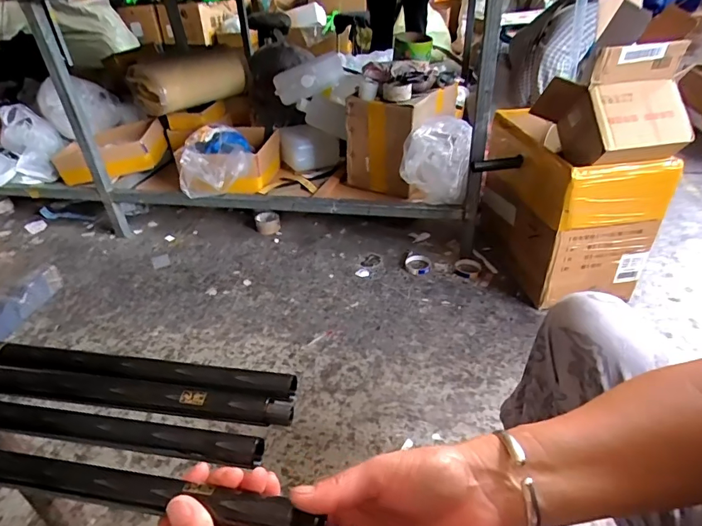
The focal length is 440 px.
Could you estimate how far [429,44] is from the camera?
1481 mm

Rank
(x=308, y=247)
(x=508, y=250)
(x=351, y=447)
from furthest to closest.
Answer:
(x=308, y=247) → (x=508, y=250) → (x=351, y=447)

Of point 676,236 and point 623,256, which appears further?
point 676,236

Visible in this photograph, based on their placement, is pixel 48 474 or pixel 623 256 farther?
pixel 623 256

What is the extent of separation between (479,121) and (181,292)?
96.6 centimetres

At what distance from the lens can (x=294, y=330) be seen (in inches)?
46.48

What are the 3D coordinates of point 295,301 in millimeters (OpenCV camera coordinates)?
(-161, 109, 1266)

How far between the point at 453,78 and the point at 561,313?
1172mm

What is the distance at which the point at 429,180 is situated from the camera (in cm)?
135.0

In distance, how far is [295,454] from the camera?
2.906ft

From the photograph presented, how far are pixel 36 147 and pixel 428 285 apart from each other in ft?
4.707

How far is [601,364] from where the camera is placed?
1.594 ft

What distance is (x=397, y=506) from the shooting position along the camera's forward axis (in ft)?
0.875

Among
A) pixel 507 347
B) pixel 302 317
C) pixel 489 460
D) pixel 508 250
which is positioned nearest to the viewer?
pixel 489 460

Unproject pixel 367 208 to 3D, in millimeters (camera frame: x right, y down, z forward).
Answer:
(50, -166, 1337)

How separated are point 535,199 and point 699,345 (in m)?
0.519

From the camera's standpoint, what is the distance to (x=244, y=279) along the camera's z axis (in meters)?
1.349

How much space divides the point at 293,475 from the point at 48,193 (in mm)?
1273

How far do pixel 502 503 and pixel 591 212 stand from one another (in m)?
0.935

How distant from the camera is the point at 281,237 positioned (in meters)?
1.535

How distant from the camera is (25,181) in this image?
1.560 m

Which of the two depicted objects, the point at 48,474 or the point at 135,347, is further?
the point at 135,347

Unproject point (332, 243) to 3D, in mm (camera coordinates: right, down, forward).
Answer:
(-63, -67, 1489)
